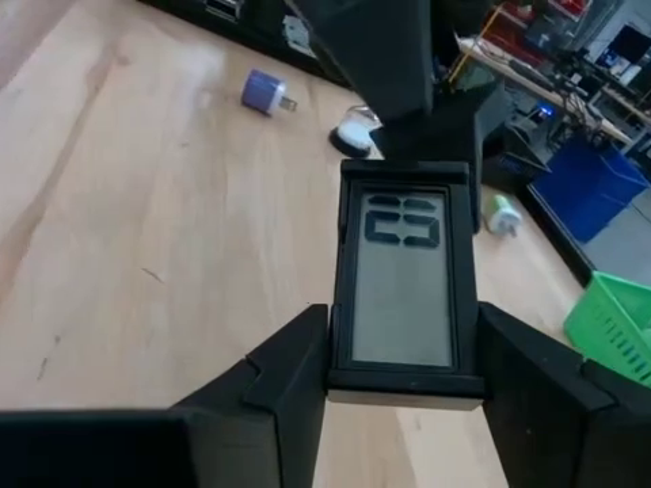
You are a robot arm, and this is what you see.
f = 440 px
Prompt: Find the distance between the grey display at x=403, y=277 and the camera. I need it in mm. Digits only.
Response: 102

Prompt: What's the range from the camera to pixel x=35, y=126 (mm)? Digits only.
Response: 274

Prompt: Pixel x=472, y=298 — depth (mm)? Digits only.
Response: 98

Prompt: dist the grey display at x=403, y=277 to pixel x=554, y=185 (mm)? Digits only.
Response: 3428

Prompt: Next, the distance between pixel x=472, y=298 and pixel x=124, y=48. I need it in mm. Digits only.
Response: 404

Prompt: Along the viewing direction, how far away is pixel x=436, y=431 (mm)? Digits only.
Response: 236

